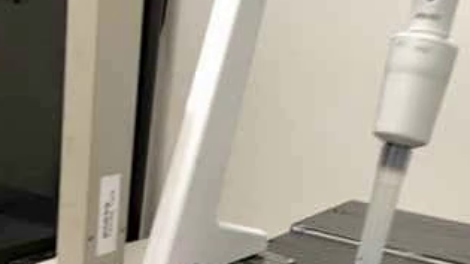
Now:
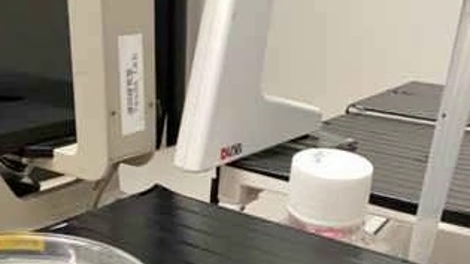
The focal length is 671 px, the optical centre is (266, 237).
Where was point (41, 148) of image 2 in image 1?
[22, 262]
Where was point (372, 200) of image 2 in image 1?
out of view
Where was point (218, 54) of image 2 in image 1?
[182, 193]
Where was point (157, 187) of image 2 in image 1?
out of view
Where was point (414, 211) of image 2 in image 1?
out of view
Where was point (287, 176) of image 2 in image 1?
out of view
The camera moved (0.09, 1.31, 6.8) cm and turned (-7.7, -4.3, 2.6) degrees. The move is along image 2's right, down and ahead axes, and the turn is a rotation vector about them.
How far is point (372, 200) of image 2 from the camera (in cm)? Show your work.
Match in image 1: out of view, so can't triangulate
Depth by eye ≈ 37.5 cm
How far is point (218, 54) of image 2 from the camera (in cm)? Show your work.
Match in image 1: (182, 193)
Lens distortion: small
With the camera's turn undone = (182, 193) rotated by (7.7, 4.3, -2.6) degrees = (228, 104)
Shift in y = 104 - 54 = 50 px
Pixels from centre = 104 - 237 = -133 px
Depth = (focal length * move down - pixels from centre * move ahead) / shift = (671 * 1.31 - (-133) * 6.8) / 50 = (879.01 - (-904.4)) / 50 = 1783.41 / 50 = 35.7 cm
